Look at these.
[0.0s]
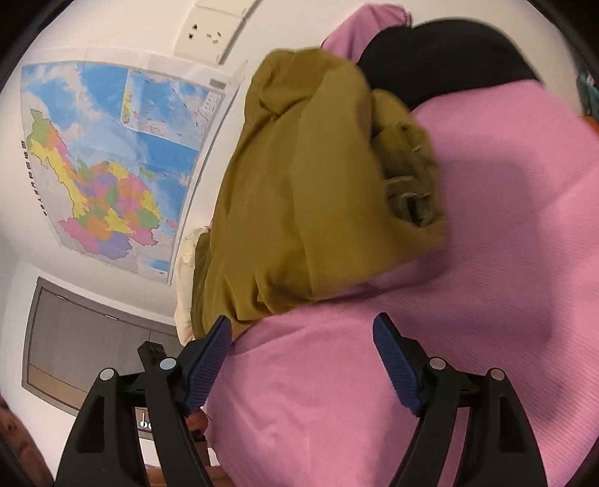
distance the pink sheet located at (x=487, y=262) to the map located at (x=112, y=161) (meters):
0.64
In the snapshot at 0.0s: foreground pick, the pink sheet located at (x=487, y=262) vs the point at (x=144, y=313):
pink sheet located at (x=487, y=262)
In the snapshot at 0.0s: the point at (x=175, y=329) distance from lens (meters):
1.49
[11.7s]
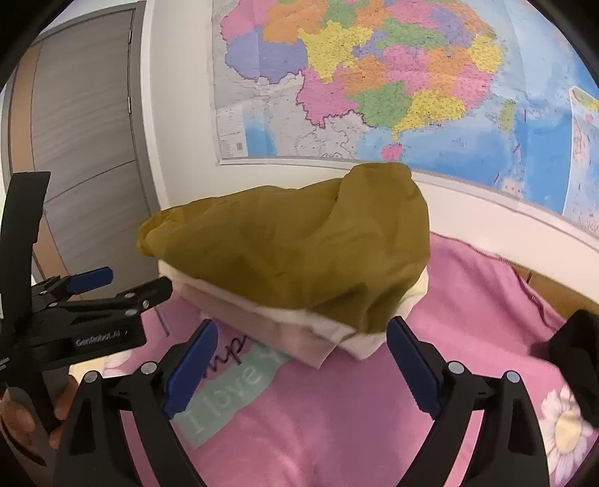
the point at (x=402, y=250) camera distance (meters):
0.19
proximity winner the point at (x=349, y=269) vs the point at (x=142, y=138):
point at (x=349, y=269)
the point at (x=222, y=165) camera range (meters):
0.65
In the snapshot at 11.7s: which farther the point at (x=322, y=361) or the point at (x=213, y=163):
point at (x=213, y=163)
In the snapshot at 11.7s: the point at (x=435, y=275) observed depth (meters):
0.33
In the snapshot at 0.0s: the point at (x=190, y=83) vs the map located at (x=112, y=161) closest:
point at (x=190, y=83)
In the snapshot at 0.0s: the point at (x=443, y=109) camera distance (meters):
0.12
